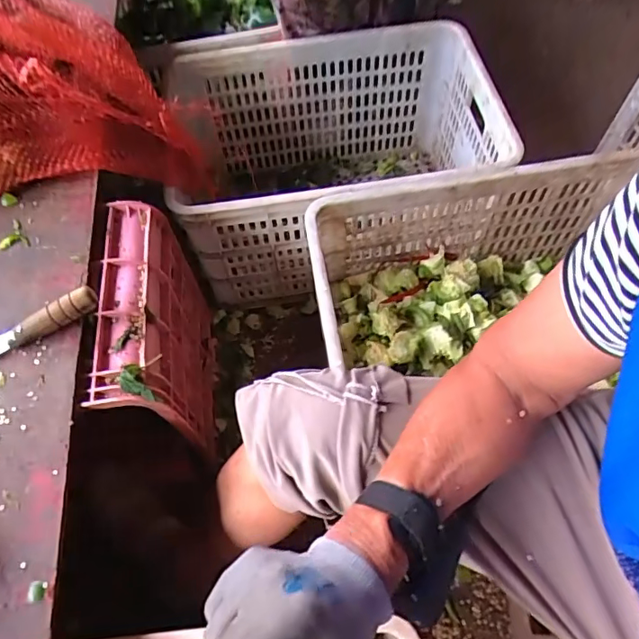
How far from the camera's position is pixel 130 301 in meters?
0.58

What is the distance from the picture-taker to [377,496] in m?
0.36

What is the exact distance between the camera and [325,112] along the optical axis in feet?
3.40

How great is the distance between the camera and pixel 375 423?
16.87 inches

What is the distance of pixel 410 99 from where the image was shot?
1.03 m

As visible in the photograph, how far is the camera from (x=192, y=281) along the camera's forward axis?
0.80m

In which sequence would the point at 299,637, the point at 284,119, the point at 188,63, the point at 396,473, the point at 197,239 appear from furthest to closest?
1. the point at 284,119
2. the point at 188,63
3. the point at 197,239
4. the point at 396,473
5. the point at 299,637

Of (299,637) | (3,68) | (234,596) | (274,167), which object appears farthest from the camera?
(274,167)

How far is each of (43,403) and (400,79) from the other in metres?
0.84

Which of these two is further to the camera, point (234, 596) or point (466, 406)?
point (466, 406)

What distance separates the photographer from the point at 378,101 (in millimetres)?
1010

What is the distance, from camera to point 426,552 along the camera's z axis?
34.3 cm

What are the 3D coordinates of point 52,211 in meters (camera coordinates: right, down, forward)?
(-0.329, -0.133, 0.630)

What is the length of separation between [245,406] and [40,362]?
22.6 cm

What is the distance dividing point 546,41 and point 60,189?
1.05 meters

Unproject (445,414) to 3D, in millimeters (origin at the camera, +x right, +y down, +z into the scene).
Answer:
(97, 73, 392)

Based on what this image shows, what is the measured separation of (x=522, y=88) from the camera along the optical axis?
3.764 ft

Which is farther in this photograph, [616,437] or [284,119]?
[284,119]

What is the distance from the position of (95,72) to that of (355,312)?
1.708ft

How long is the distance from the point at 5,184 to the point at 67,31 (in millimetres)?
225

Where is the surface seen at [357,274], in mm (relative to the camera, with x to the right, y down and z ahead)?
(65, -78, 874)

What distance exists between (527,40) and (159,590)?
1.23 metres
